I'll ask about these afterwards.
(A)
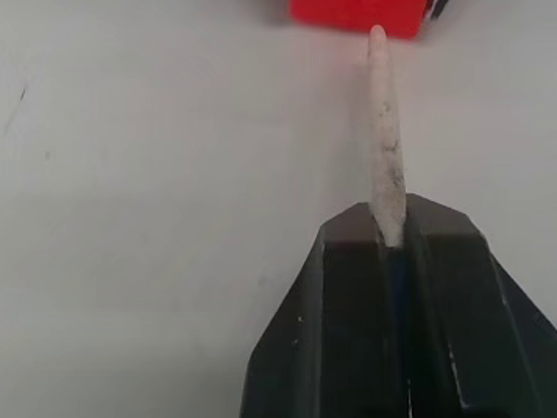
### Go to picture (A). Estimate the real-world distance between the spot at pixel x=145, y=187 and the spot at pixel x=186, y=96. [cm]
2 centimeters.

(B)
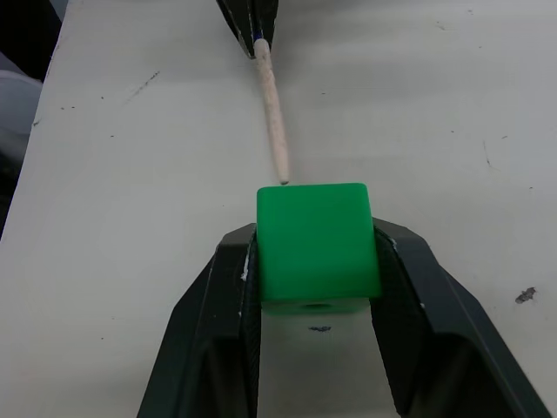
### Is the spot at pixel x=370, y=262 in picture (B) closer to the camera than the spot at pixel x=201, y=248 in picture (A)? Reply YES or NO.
YES.

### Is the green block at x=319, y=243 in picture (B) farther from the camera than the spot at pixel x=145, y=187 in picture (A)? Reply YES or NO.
NO.

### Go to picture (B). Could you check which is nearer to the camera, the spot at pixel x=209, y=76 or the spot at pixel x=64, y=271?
The spot at pixel x=64, y=271.

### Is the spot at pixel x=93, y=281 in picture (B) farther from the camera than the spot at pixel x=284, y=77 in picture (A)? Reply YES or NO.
NO.

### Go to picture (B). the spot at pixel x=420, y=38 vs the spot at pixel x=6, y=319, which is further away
The spot at pixel x=420, y=38.

